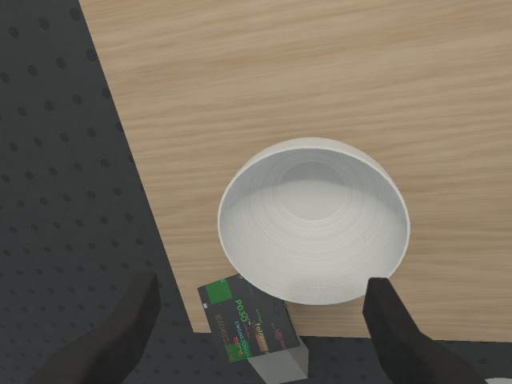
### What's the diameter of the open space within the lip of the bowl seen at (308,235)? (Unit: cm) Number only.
14.2

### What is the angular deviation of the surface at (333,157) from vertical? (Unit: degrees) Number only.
48

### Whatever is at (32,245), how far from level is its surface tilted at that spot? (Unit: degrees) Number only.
0

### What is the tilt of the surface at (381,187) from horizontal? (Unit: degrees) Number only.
59

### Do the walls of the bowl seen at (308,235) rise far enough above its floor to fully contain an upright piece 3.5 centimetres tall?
Yes

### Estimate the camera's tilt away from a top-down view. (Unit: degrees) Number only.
29

